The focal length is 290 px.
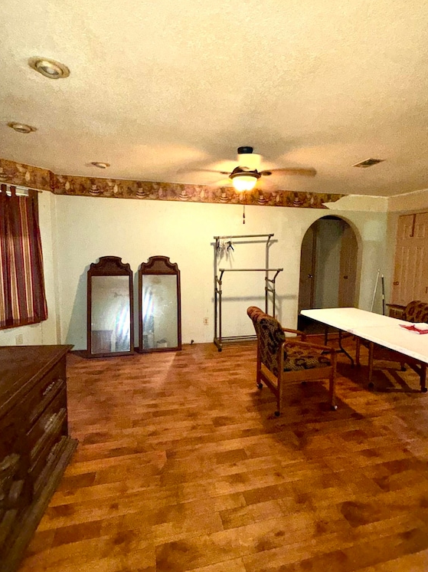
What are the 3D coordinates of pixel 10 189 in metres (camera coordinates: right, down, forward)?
(-2.27, -1.07, 3.24)

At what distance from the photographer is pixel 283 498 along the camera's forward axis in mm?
1737

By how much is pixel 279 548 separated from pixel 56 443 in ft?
4.89

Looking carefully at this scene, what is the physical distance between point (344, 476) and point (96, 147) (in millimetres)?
3349

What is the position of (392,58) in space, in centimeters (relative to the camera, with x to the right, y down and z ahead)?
(88, -112, 140)

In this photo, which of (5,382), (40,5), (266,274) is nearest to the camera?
(40,5)

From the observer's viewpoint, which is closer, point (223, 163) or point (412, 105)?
point (412, 105)

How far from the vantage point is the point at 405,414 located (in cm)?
259

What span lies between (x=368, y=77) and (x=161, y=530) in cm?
268

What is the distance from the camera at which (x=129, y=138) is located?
248cm

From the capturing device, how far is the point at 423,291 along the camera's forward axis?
4.45 m

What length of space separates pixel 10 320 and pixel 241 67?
11.0 ft

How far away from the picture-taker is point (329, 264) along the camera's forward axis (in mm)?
6171

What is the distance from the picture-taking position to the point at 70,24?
1230 millimetres

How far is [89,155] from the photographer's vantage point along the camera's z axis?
2.97 metres

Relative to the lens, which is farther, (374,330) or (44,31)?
(374,330)

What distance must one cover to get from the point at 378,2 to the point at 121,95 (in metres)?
1.39

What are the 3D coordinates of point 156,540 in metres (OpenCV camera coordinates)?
(-0.29, 1.29, 1.49)

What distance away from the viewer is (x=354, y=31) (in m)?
1.23

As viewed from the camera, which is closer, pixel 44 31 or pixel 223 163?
pixel 44 31

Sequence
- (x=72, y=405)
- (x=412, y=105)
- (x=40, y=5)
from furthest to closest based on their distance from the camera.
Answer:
(x=72, y=405) → (x=412, y=105) → (x=40, y=5)

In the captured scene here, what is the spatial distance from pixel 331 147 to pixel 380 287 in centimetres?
352

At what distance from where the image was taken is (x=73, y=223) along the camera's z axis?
396cm
